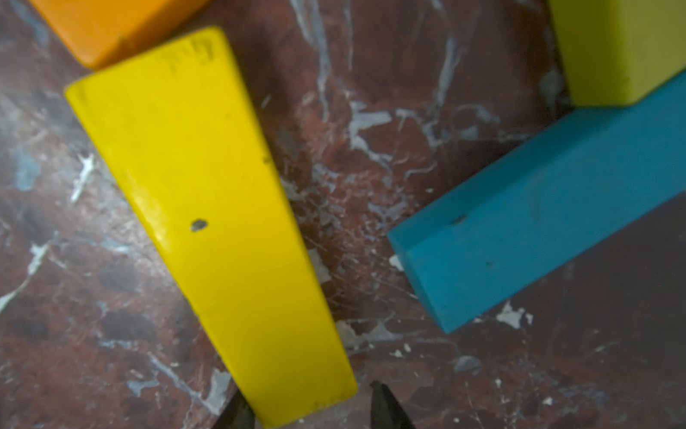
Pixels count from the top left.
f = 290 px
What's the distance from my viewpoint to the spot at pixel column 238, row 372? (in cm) 7.2 cm.
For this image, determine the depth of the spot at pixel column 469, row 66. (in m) 0.079 m.
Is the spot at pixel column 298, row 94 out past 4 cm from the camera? Yes.
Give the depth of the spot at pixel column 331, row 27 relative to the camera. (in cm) 6.8 cm.
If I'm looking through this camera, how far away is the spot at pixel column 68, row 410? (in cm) 7.9 cm.
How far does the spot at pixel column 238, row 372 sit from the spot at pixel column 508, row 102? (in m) 0.097 m.
